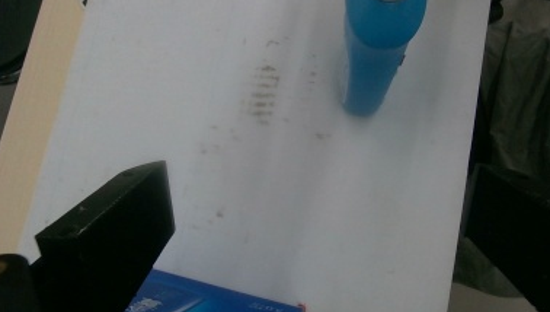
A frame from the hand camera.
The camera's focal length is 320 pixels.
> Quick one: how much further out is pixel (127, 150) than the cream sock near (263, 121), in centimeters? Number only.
Not in frame
> The bottle near (380, 51) — depth, in centimeters? Number only.
21.6
